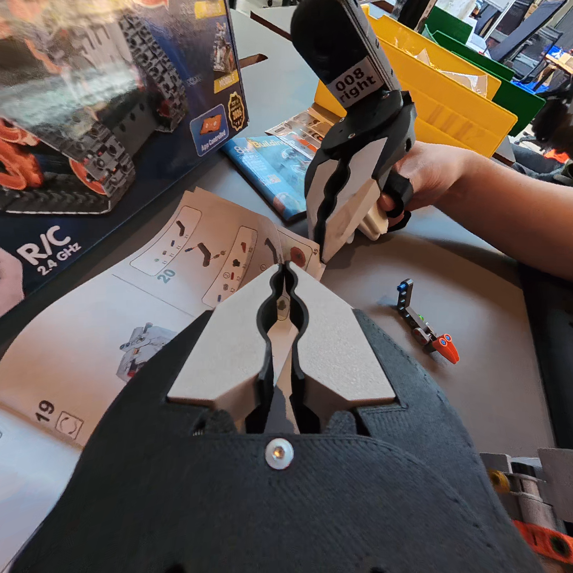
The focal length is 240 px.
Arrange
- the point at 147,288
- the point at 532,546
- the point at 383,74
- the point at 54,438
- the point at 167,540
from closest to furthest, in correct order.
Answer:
the point at 167,540, the point at 532,546, the point at 54,438, the point at 147,288, the point at 383,74

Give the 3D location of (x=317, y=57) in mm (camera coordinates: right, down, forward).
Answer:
(24, -175, 184)

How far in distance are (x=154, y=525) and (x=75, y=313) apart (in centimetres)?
14.2

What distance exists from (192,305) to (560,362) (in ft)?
1.10

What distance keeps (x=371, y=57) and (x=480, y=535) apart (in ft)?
0.85

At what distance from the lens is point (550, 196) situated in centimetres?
25.5

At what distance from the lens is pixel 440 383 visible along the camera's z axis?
0.20 metres

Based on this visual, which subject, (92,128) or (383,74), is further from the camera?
(383,74)

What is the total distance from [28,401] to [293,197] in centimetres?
24.3

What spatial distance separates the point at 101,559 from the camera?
38mm

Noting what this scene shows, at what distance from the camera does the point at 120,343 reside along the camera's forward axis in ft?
0.45

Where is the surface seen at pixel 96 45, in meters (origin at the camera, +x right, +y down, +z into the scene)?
(-0.098, -0.124, 0.124)

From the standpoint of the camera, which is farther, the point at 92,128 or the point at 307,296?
the point at 92,128

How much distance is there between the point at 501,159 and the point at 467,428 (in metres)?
0.68

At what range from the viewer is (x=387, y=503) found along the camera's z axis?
1.71 inches

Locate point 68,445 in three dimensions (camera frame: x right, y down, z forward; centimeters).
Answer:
(-10.2, 7.4, 11.2)

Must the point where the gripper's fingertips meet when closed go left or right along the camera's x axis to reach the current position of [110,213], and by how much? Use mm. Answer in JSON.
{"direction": "left", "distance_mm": 109}

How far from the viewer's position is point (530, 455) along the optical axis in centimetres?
18.6

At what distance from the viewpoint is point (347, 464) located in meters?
0.05

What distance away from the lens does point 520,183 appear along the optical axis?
0.26 meters

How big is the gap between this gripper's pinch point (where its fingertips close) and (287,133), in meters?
0.26

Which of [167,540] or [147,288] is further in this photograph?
[147,288]

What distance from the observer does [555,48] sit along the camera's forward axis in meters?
3.56

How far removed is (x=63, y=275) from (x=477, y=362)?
1.087ft

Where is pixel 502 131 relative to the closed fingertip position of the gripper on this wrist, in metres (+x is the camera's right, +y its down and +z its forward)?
(0.294, -0.197, 0.175)

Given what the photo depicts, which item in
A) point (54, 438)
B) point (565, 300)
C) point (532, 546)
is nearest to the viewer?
point (532, 546)

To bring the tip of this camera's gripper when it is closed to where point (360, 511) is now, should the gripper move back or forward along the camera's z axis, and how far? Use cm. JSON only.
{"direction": "back", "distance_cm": 11.0}
